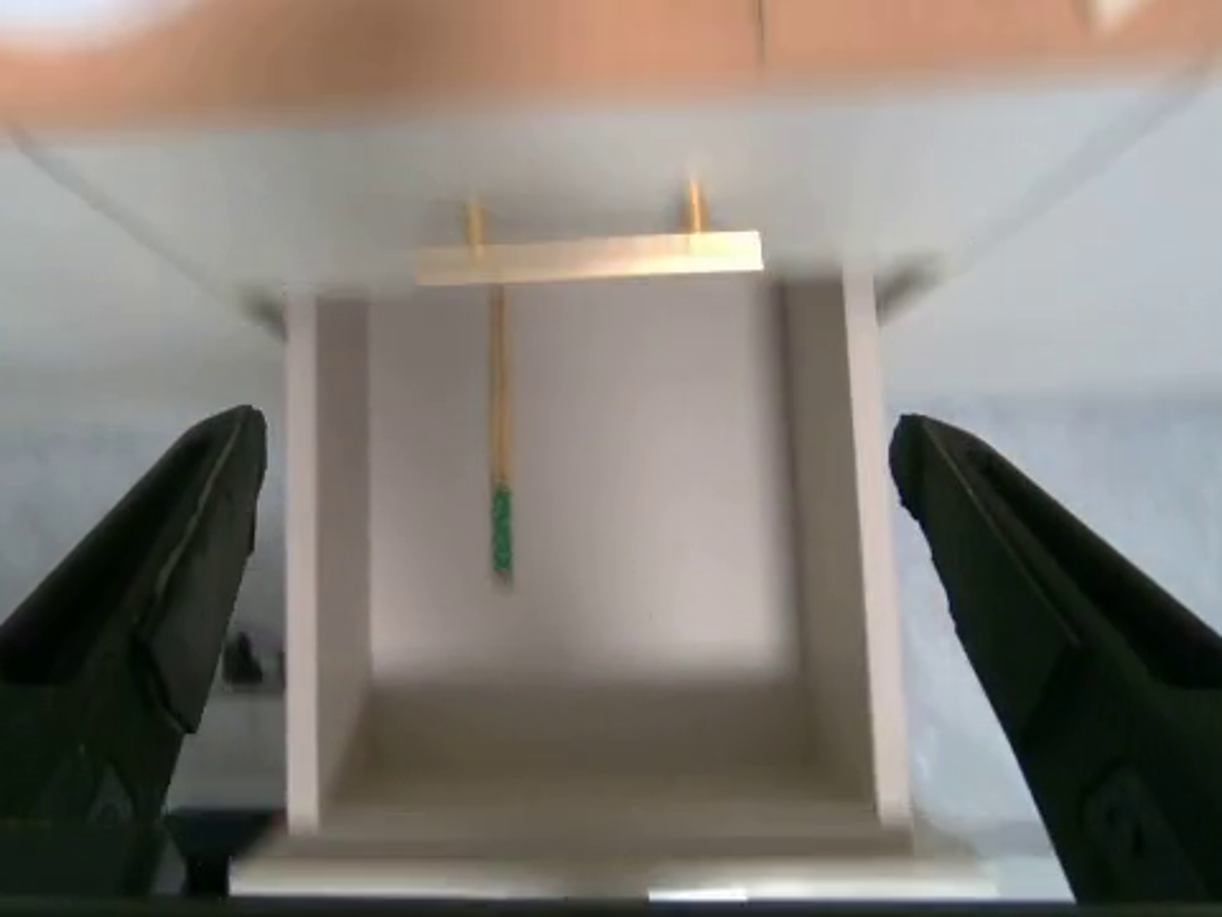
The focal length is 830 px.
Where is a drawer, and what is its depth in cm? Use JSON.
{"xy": [637, 704], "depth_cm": 58.9}
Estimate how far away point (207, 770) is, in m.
0.76
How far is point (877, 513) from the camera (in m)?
0.44
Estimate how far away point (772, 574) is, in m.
0.58
